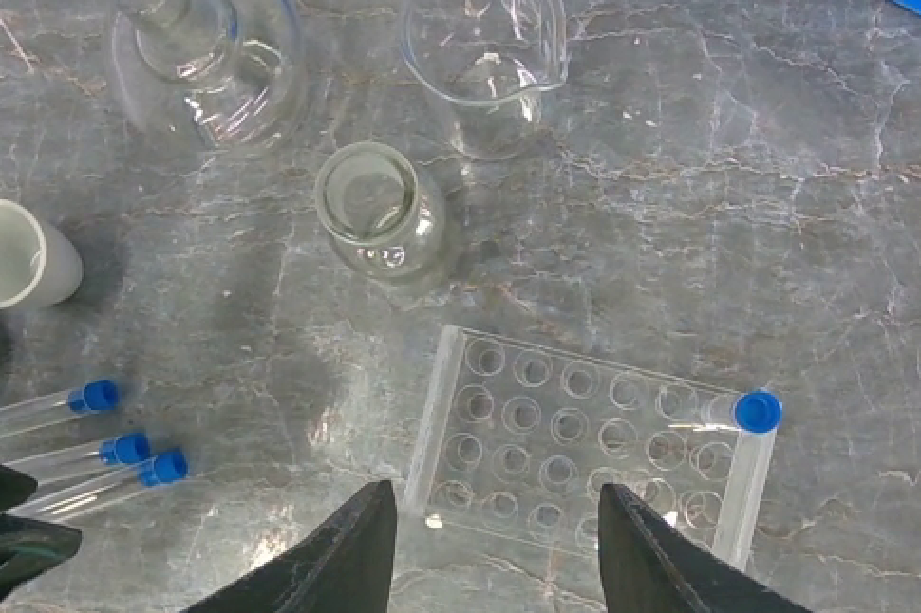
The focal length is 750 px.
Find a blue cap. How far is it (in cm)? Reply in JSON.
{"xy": [756, 412], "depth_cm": 23.1}
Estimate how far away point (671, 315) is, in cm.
31.5
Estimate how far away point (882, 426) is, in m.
0.309
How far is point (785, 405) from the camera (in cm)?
31.1
